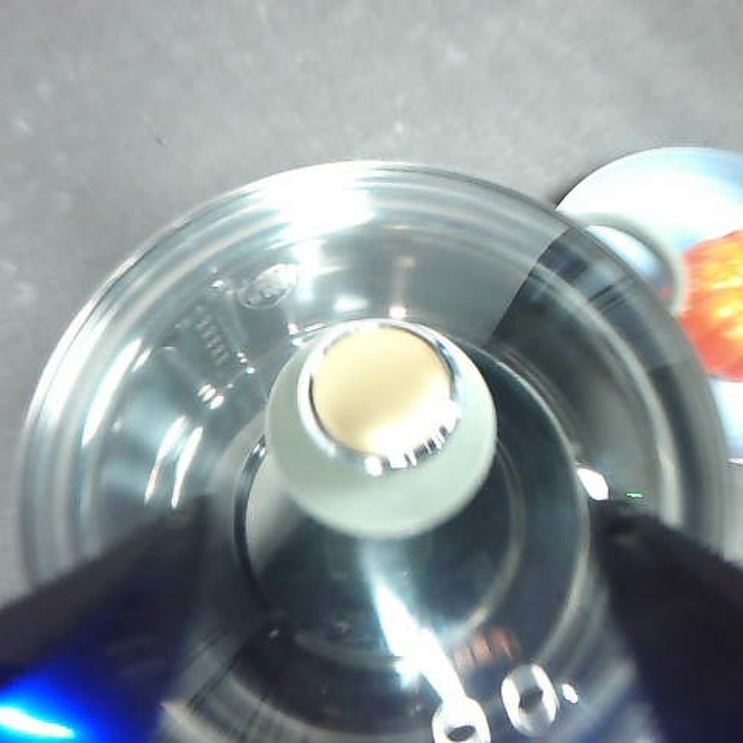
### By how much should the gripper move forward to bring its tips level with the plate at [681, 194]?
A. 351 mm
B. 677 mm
A

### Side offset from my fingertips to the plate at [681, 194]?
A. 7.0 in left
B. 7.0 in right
B

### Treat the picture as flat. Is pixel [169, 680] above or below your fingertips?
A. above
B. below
B

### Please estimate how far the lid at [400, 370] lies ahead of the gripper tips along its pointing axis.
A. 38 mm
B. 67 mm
B

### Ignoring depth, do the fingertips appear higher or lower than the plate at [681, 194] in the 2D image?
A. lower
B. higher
A

